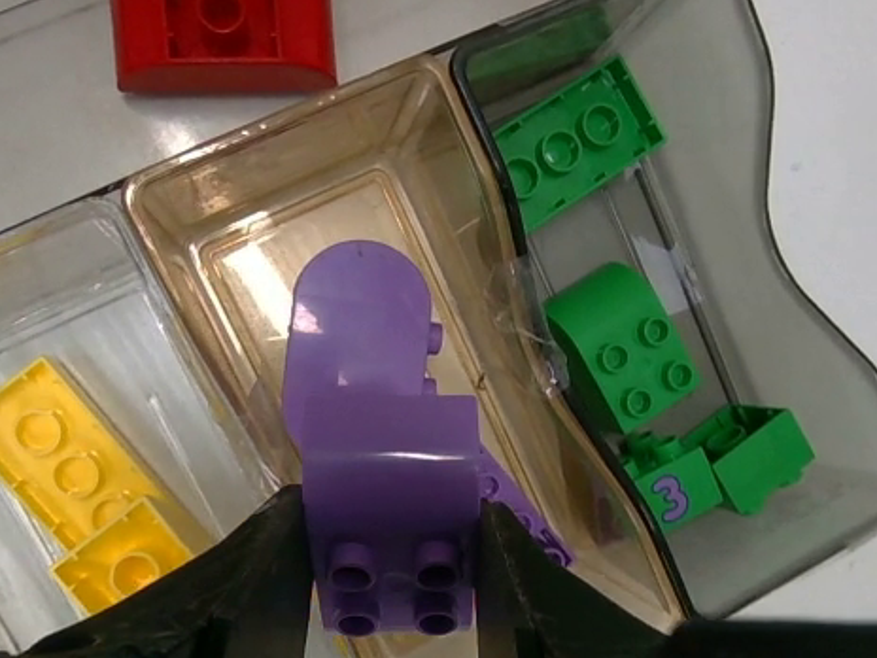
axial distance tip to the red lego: 12.9 cm
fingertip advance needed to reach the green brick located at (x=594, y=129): 14.1 cm
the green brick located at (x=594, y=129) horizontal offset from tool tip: Right 5.9 cm
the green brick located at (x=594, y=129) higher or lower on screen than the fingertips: Higher
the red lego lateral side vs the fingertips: Left
